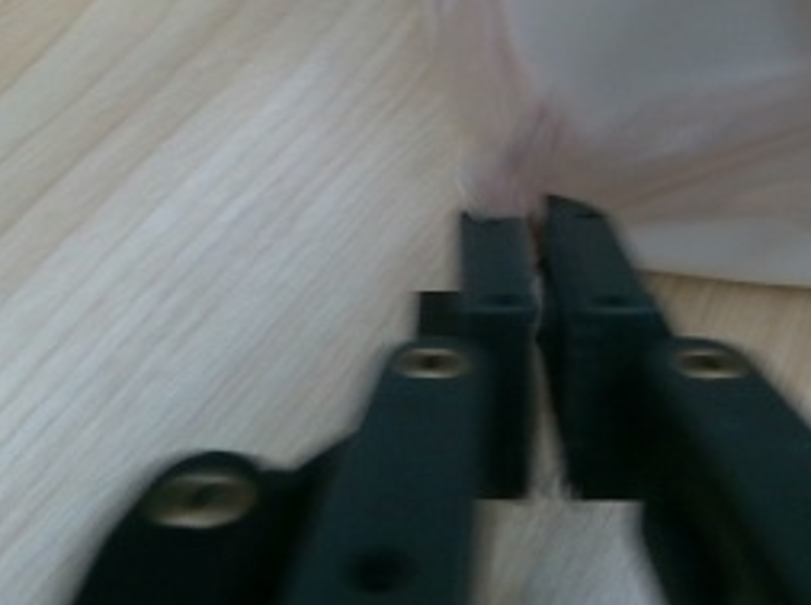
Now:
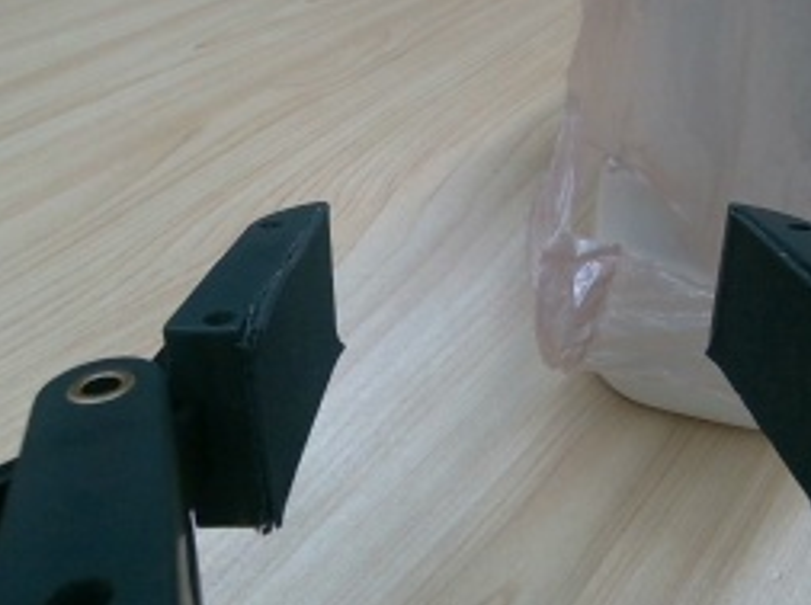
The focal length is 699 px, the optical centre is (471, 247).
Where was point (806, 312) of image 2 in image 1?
on the gripper
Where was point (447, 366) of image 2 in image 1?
[246, 221]
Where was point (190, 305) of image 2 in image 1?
on the gripper
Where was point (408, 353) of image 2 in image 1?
[175, 204]
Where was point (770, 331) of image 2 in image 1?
on the gripper
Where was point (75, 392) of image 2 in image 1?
on the gripper
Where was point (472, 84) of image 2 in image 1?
out of view
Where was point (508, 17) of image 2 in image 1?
out of view
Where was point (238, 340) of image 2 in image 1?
on the gripper
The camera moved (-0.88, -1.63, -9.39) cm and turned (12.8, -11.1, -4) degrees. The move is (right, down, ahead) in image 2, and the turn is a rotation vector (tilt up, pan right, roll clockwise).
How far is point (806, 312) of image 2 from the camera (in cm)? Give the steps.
Same point in image 1: it moves with the camera, so can't triangulate
Depth ≈ 8.6 cm
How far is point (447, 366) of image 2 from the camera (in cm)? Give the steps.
Same point in image 1: (246, 221)
Lens distortion: small
Without the rotation = (246, 221) rotated by (-12.8, 11.1, 4) degrees = (384, 366)
Disparity in x = 384 - 447 = -63 px
Pixels from centre = 384 - 471 = -87 px
Depth = (focal length * move right - pixels from centre * move ahead) / disparity = (699 * (-0.88) - (-87) * (-9.39)) / (-63) = (-615.12 - 816.93) / (-63) = -1432.05 / (-63) = 22.7 cm
